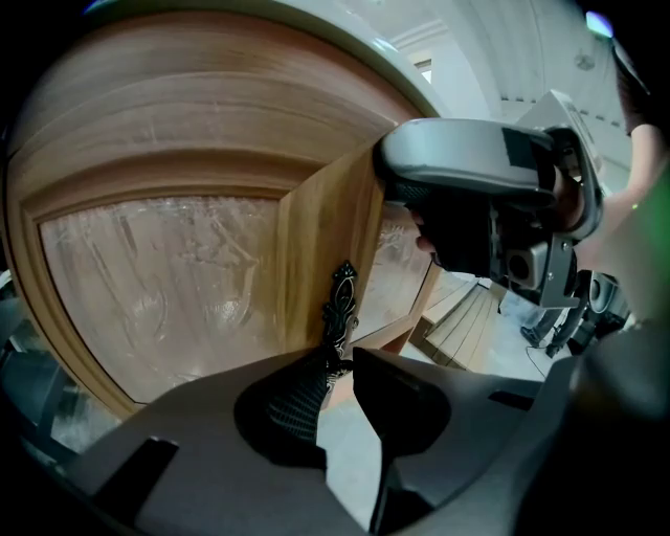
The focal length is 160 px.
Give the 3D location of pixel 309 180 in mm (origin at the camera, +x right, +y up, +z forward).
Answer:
(-13, 44, 68)

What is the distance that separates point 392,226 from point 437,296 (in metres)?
1.076

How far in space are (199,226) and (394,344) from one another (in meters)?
0.490

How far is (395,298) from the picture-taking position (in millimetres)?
244

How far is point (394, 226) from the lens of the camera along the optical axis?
16.0 cm

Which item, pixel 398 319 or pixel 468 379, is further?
pixel 398 319

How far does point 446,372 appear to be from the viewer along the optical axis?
0.058 m

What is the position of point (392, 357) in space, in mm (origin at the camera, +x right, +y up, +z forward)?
(32, -48, 81)

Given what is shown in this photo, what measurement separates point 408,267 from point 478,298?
1.805 meters

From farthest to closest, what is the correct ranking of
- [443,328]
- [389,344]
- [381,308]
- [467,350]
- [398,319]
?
[443,328]
[467,350]
[389,344]
[398,319]
[381,308]

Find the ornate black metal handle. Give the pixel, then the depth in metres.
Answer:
(342, 305), 0.099 metres

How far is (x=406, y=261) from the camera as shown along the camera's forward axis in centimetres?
21.4

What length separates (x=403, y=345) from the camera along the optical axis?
406mm

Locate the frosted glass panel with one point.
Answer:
(239,258)

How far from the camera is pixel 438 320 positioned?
0.749 meters

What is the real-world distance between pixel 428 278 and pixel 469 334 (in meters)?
0.922

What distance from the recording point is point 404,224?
16.9 centimetres

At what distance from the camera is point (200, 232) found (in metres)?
0.062
